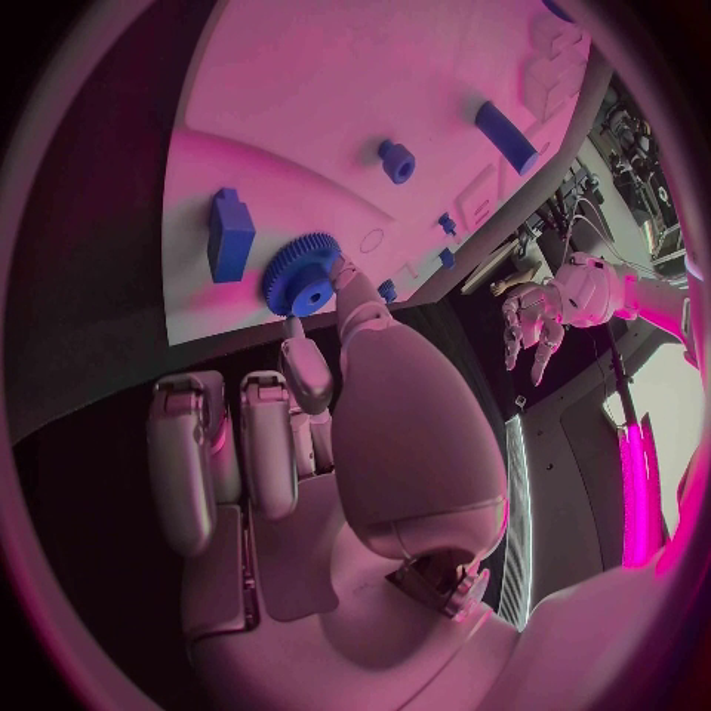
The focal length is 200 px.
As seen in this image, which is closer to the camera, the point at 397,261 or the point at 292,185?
the point at 292,185

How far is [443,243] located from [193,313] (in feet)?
0.966

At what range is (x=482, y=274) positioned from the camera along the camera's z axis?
1388mm

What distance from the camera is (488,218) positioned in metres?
0.238

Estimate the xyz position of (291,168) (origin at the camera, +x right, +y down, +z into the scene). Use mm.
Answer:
(-26, -65, 70)

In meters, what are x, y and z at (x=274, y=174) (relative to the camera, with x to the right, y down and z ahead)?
(-0.032, -0.062, 0.068)

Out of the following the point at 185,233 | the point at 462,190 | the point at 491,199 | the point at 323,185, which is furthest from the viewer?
the point at 491,199

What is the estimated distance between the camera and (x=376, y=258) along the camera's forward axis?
0.598 feet

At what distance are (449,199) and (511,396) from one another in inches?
108.88

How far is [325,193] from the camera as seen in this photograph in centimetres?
9.2

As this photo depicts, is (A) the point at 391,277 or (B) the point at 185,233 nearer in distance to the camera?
(B) the point at 185,233

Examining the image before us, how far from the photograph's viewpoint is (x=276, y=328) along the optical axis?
7.31 inches

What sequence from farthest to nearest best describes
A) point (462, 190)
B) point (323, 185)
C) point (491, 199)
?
point (491, 199)
point (462, 190)
point (323, 185)

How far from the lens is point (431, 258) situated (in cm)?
27.4

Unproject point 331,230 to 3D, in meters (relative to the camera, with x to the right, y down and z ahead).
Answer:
(-0.013, -0.064, 0.118)

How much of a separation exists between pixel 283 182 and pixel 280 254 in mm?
37

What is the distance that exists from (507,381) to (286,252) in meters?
2.811

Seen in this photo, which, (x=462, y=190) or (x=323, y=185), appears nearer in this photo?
(x=323, y=185)

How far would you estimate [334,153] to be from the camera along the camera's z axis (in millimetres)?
63

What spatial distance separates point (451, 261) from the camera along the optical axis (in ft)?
0.885

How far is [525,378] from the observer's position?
1934mm

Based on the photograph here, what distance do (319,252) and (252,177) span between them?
0.179ft

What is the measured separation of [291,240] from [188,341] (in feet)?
0.304
